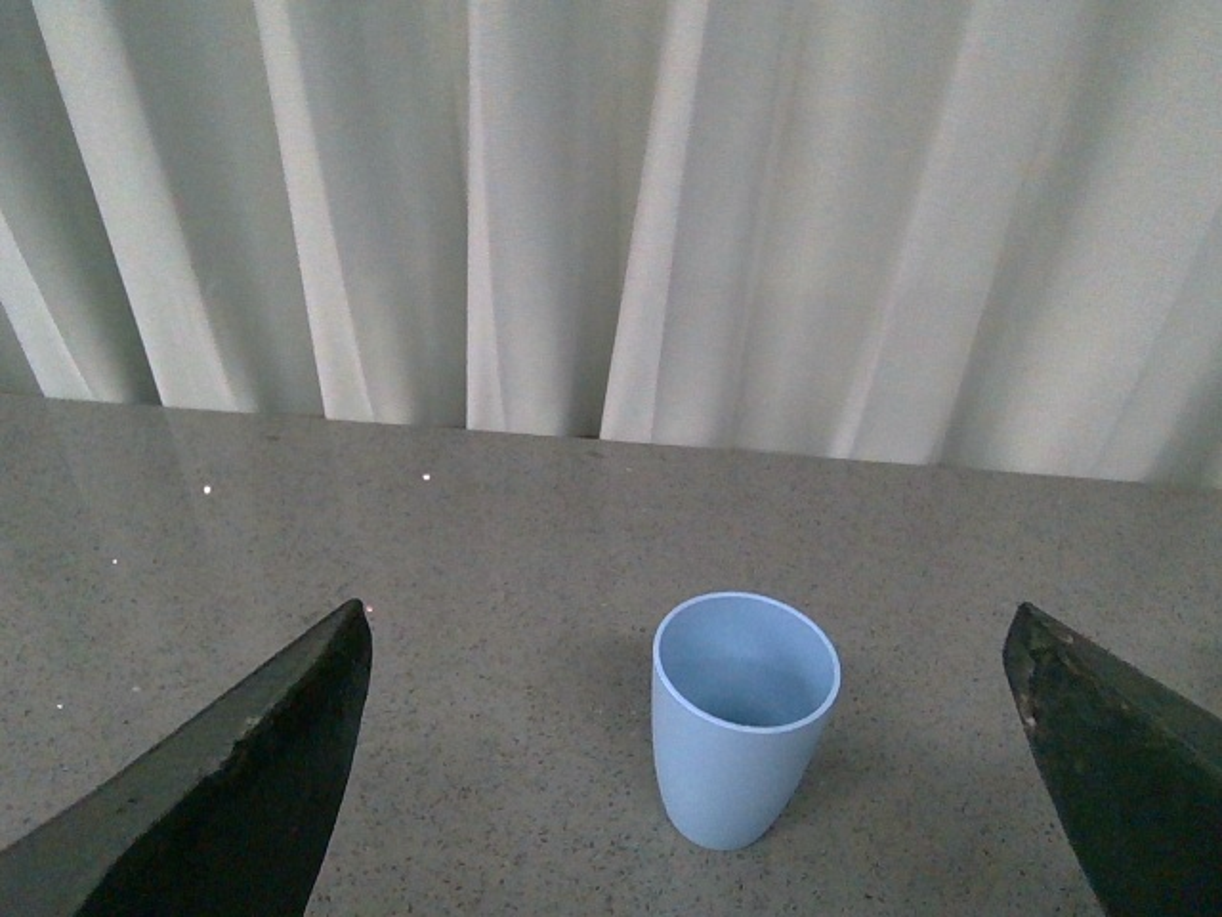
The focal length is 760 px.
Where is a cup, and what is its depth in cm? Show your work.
Position in the image: (745, 667)
Edge pixels: (745, 593), (745, 845)
Size in the image = 845 - 593 = 252 px
Physical size: about 11.4 cm
Distance from the camera = focal length * physical size / size in the image = 760 * 11.4 / 252 = 34.4 cm
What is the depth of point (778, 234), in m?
0.580
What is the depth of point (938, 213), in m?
0.539
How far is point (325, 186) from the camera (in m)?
0.540
